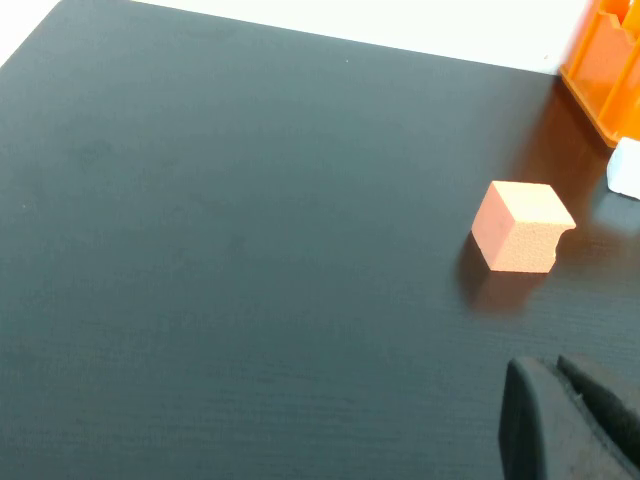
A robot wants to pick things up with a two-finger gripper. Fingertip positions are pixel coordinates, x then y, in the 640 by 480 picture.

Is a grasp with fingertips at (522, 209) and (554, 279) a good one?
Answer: Yes

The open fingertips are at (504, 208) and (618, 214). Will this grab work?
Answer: No

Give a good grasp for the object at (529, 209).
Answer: [[457, 228], [561, 239]]

